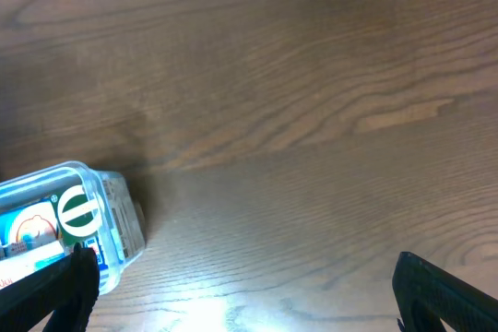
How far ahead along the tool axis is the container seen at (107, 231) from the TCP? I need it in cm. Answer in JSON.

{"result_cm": 17.0}

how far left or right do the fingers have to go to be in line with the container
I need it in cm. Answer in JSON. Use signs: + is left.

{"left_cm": 13.9}

